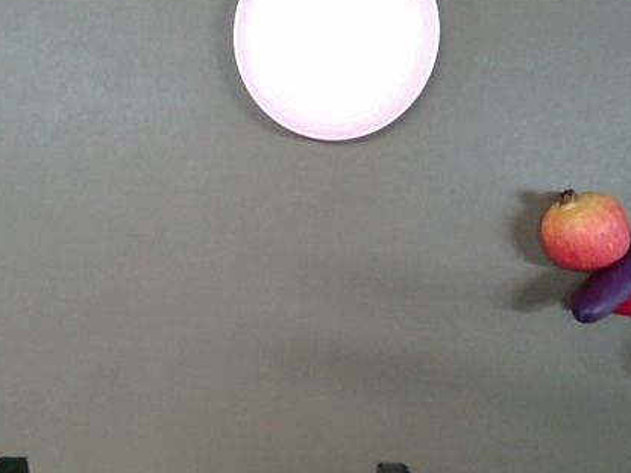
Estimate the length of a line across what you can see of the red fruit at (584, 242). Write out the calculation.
True size: about 7.6 cm
Opposite edges: (582, 270), (590, 193)
Size in pixels = sqrt((590 - 582)^2 + (270 - 193)^2) = 77 px
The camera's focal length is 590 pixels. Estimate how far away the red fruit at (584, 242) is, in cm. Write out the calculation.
Depth = focal length * true size / size in pixels = 590 * 7.6 / 77 = 58.2 cm
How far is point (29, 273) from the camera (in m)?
0.633
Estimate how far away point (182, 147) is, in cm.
60.8
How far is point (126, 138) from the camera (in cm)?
60.7
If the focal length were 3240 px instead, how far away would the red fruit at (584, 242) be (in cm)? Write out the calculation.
Depth = focal length * true size / size in pixels = 3240 * 7.6 / 77 = 319.8 cm
